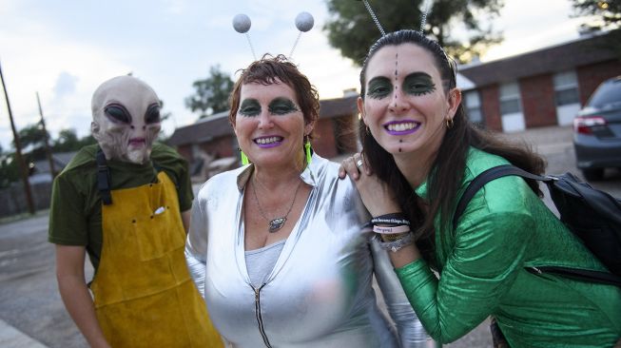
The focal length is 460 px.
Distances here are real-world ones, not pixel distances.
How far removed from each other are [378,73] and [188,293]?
1.45 metres

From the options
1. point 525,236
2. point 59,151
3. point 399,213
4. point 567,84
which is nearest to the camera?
point 525,236

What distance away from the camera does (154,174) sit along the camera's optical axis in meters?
2.28

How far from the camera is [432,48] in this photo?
4.98 feet

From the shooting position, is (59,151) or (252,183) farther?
(59,151)

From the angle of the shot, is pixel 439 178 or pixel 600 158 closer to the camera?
pixel 439 178

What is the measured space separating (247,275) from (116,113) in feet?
3.43

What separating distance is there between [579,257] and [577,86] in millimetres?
24024

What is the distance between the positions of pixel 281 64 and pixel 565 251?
1161 mm

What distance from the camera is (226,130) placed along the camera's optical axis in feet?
98.8

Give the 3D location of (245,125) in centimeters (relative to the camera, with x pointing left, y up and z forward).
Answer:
(24, 18, 172)

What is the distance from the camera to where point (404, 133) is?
1.44 metres

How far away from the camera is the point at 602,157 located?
659 cm

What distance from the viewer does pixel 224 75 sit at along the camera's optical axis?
6291 centimetres

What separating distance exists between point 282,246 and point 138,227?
2.83ft

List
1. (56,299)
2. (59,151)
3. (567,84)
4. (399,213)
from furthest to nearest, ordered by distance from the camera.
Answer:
(59,151), (567,84), (56,299), (399,213)

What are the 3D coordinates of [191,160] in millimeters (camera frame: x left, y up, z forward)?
(8535, 990, 33094)

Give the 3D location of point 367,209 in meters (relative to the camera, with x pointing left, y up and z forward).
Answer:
(-0.20, -0.12, 1.60)

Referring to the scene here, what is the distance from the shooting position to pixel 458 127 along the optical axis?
1.52 meters

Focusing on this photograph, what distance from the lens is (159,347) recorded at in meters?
2.15

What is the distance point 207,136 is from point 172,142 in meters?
4.61

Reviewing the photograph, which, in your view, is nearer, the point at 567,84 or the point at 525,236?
the point at 525,236

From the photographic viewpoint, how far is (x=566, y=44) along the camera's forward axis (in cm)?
2308
